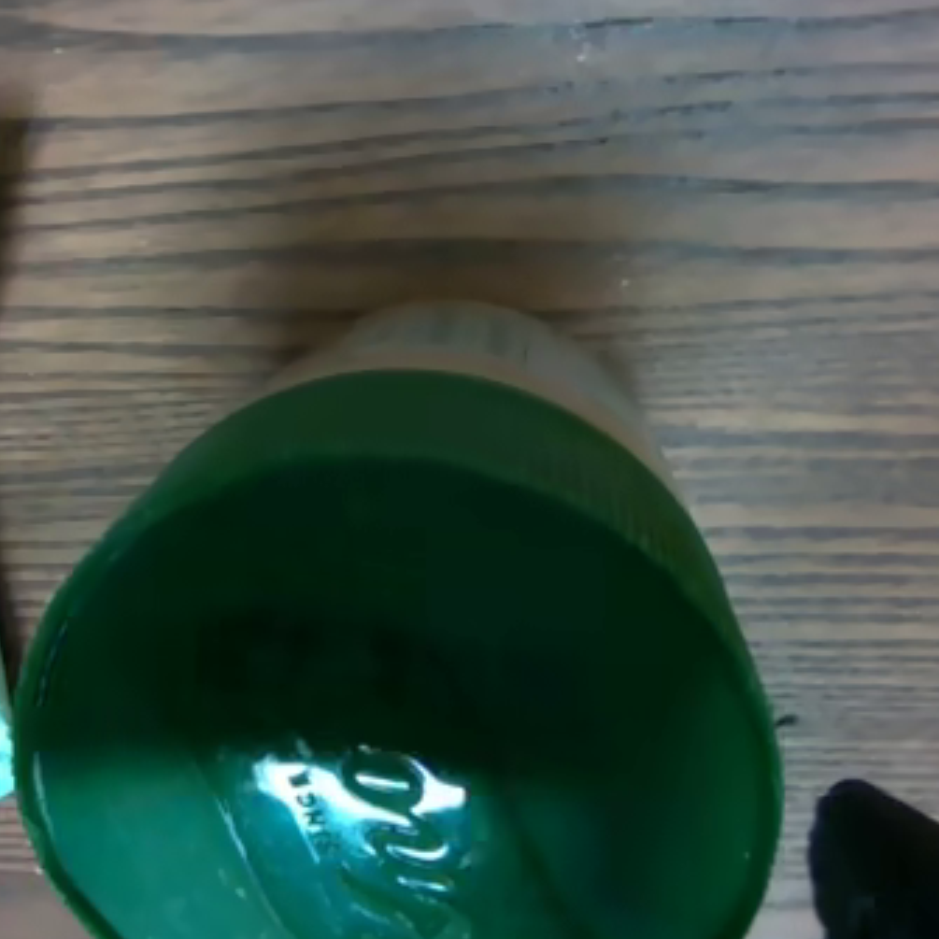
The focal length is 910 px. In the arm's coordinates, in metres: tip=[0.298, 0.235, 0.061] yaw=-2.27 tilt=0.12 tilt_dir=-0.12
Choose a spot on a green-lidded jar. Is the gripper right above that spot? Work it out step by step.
Green-lidded jar: at (399, 769)
Where the gripper would land: (415, 821)
Gap right in the picture ≈ 0.000 m
Gap up in the picture ≈ 0.018 m
Picture right, in the arm's axes = (cos(yaw), sin(yaw)) = (cos(-2.27), sin(-2.27)) = (-0.644, -0.765)
Picture up, in the arm's axes = (-sin(yaw), cos(yaw)) = (0.765, -0.644)
Move = gap right × picture right + gap up × picture up = 0.000 × (-0.644, -0.765) + 0.018 × (0.765, -0.644) = (0.014, -0.012) m
Goal = tip + move = (0.298, 0.235) + (0.014, -0.012) = (0.312, 0.223) m
Length of the move = √(0.014² + (-0.012)²) = 0.018 m
Lined up (within 0.02 m)? 0.018 < 0.02, so yes
